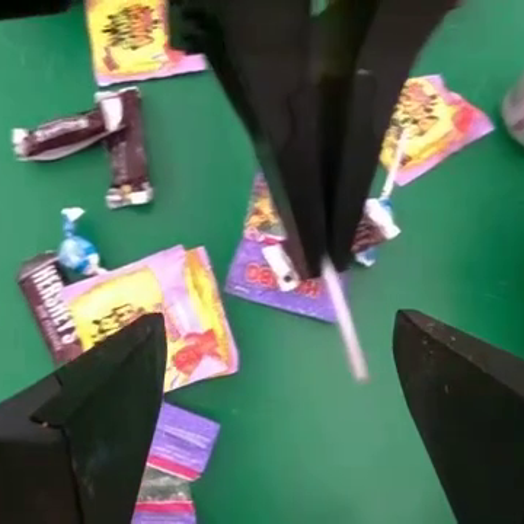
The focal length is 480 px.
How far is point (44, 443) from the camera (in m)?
0.053
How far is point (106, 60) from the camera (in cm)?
34.2
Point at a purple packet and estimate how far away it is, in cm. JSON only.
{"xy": [187, 431], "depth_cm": 27.2}
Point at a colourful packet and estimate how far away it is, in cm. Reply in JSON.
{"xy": [136, 57], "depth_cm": 34.2}
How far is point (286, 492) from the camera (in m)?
0.275
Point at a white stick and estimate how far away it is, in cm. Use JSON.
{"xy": [329, 274], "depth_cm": 13.0}
